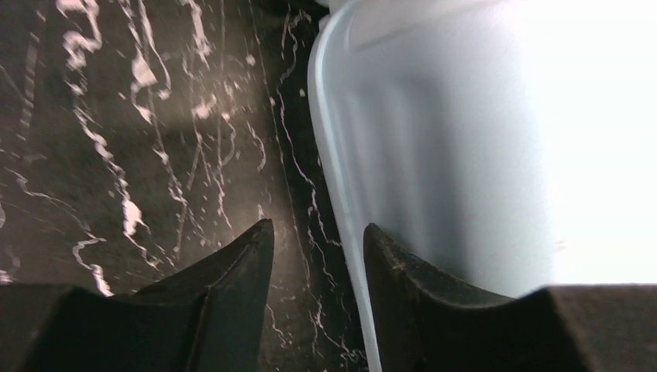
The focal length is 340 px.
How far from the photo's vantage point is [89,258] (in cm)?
25.5

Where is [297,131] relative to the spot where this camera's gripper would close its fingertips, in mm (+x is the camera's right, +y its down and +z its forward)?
(-19, -68, 140)

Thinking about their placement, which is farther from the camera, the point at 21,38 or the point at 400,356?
the point at 21,38

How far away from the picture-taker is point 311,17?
0.908 feet

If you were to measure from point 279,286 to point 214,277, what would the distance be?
0.769 ft

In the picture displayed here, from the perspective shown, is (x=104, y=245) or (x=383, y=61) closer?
(x=383, y=61)

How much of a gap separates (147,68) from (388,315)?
24.6 cm

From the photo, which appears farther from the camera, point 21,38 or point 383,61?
point 21,38

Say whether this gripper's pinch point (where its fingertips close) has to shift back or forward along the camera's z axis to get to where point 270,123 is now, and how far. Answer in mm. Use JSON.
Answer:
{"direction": "forward", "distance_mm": 132}

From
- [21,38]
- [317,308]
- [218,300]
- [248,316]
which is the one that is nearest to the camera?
[218,300]

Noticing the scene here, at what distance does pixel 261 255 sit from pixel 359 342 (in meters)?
0.273

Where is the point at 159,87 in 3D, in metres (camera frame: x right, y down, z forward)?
(-0.122, -0.077, 0.251)

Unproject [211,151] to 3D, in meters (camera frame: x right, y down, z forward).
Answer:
(-0.090, -0.030, 0.270)

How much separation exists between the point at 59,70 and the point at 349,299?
304mm

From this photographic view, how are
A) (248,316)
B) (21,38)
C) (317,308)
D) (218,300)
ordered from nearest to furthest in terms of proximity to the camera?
1. (218,300)
2. (248,316)
3. (21,38)
4. (317,308)

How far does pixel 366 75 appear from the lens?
0.117m

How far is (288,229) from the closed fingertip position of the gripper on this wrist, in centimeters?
15.7

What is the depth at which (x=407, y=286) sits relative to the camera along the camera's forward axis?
0.265 ft

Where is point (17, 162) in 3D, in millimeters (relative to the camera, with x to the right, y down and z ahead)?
(-213, -19, 231)

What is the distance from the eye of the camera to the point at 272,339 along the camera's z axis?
31.6 centimetres

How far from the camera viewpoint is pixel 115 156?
249 mm

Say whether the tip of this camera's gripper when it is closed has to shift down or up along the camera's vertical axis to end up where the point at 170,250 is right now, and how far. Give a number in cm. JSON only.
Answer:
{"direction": "down", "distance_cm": 3.3}

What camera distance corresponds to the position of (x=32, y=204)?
0.238 meters

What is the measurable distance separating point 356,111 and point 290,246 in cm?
19.8

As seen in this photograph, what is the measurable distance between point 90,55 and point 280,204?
178 mm

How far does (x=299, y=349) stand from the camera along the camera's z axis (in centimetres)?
32.8

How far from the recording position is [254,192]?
28.7 cm
